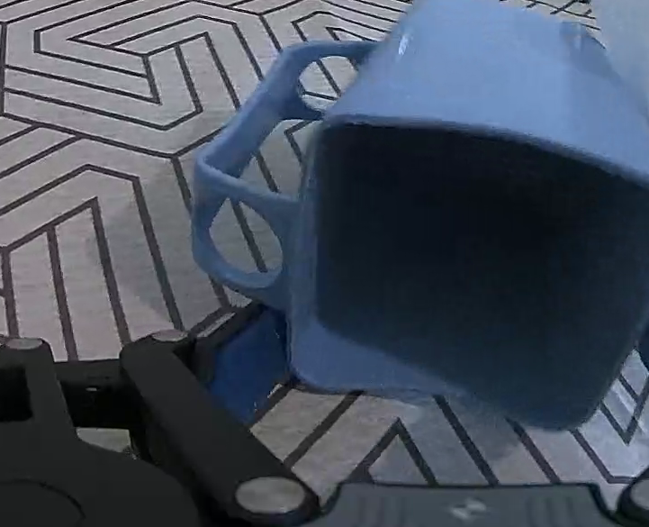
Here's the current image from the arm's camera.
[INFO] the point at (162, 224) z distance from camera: 19 centimeters
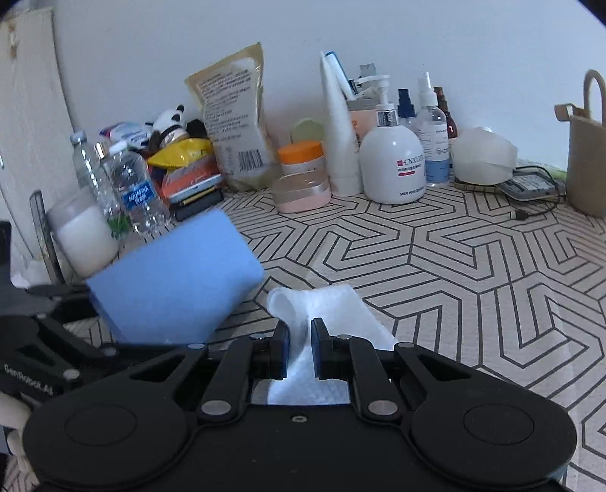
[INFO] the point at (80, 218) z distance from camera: 31 centimeters
